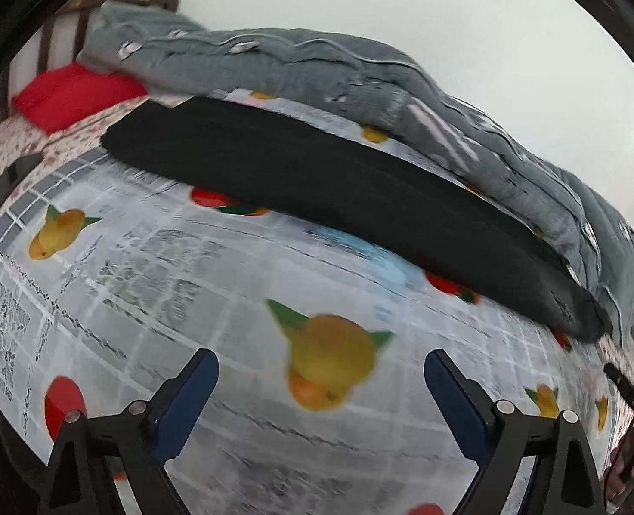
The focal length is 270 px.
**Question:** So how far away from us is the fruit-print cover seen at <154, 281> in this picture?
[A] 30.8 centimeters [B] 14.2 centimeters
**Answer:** B

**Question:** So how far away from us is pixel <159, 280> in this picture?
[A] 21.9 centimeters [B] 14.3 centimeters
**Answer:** B

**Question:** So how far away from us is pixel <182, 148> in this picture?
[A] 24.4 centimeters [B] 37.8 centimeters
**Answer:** A

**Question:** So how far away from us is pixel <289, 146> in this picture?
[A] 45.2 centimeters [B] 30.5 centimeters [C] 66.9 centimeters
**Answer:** B

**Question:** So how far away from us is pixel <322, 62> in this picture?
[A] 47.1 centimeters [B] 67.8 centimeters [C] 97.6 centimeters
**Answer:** A

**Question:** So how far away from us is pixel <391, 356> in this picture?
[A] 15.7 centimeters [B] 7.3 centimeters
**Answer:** A

